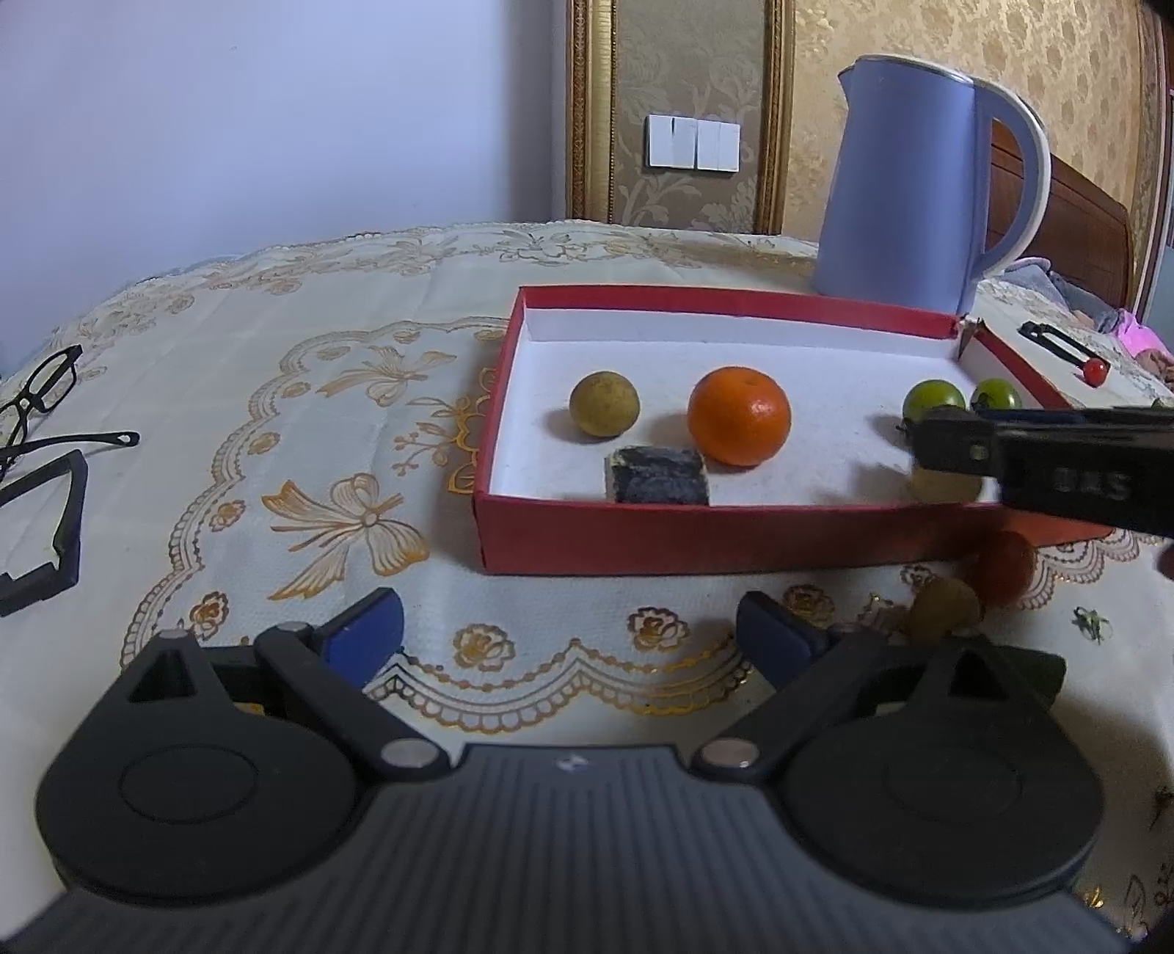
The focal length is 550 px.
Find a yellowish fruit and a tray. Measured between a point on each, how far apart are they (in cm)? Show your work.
Yellowish fruit: at (605, 402), depth ≈ 21.9 cm
Tray: at (866, 359), depth ≈ 30.3 cm
Offset in the image plane ≈ 17.6 cm
Depth offset = 30.3 - 21.9 = 8.4 cm
Straight-line distance = √(offset in the image plane² + depth offset²) = √(17.6² + 8.4²) = 19.5 cm
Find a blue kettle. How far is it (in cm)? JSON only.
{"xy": [902, 236], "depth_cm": 33.7}
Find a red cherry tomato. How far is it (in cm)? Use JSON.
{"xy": [1000, 574], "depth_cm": 14.7}
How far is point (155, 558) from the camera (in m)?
0.167
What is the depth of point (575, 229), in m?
0.562
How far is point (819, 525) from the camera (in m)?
0.154
